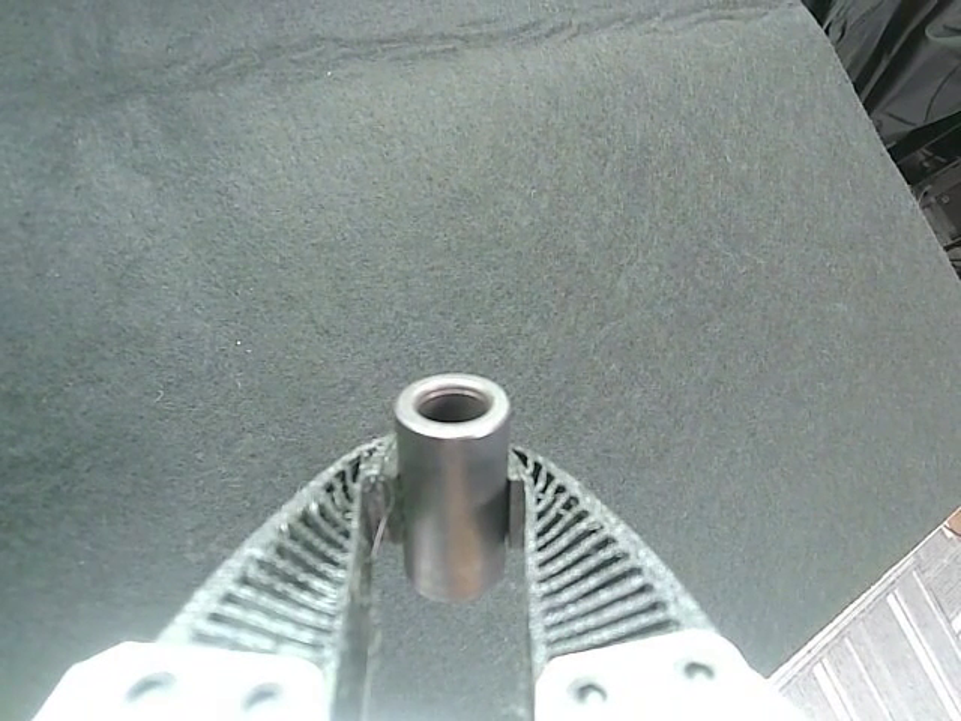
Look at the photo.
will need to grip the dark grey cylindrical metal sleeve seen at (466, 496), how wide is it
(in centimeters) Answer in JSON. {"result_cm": 1.9}
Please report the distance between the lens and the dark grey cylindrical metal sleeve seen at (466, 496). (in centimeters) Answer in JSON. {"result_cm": 11.5}
